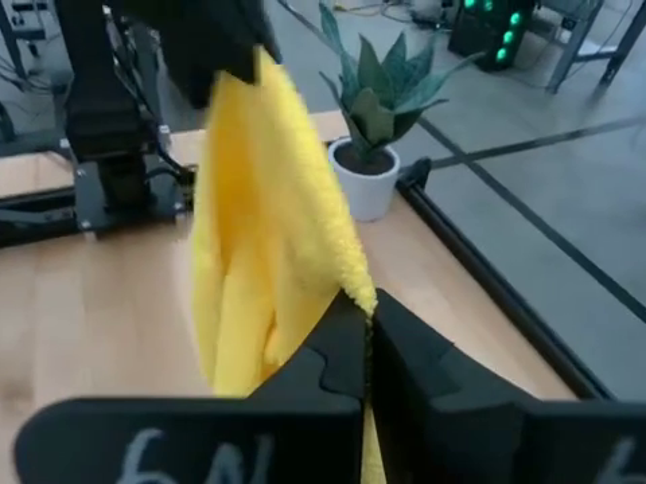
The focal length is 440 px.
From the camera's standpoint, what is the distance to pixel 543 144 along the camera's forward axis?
253.5 centimetres

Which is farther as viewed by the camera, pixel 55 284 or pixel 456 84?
pixel 456 84

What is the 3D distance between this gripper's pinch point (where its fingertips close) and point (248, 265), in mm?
73

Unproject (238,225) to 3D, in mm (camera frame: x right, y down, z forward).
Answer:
(-33, -7, 172)

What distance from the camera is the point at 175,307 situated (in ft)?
1.538

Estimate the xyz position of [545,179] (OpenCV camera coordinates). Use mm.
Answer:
(1144, -322, 2269)

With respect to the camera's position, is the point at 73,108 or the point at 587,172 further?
the point at 587,172

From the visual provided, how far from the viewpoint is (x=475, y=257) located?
1.798ft

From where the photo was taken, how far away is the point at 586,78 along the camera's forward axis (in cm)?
330.5

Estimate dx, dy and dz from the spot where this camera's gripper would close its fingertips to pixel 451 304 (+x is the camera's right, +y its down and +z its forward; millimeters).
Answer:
(140, 54, 403)

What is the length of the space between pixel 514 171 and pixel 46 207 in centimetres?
223.0

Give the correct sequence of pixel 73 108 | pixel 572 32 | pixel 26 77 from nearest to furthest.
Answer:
pixel 73 108, pixel 26 77, pixel 572 32

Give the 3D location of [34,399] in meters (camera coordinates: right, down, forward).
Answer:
(-0.257, 0.141, 0.382)

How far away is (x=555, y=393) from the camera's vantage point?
44.0 cm

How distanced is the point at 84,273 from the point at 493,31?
3.345m

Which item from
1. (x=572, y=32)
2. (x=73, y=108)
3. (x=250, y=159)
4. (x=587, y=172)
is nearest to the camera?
(x=250, y=159)

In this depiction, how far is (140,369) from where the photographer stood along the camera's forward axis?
1.357 ft

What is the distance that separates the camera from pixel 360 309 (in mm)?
94

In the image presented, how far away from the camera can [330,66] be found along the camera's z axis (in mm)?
2964

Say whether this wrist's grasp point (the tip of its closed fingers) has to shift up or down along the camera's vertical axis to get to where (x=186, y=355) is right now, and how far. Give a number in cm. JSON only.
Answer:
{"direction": "down", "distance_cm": 9.4}

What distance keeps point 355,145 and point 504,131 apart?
2.341m

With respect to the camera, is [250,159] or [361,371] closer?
[361,371]

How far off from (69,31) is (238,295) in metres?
0.368

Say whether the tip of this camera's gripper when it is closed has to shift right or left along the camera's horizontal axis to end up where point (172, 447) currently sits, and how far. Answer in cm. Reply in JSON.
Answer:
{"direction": "left", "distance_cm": 2.1}

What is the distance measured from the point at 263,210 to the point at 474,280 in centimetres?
44.1

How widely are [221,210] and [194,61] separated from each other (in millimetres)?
56

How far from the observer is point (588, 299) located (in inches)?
66.74
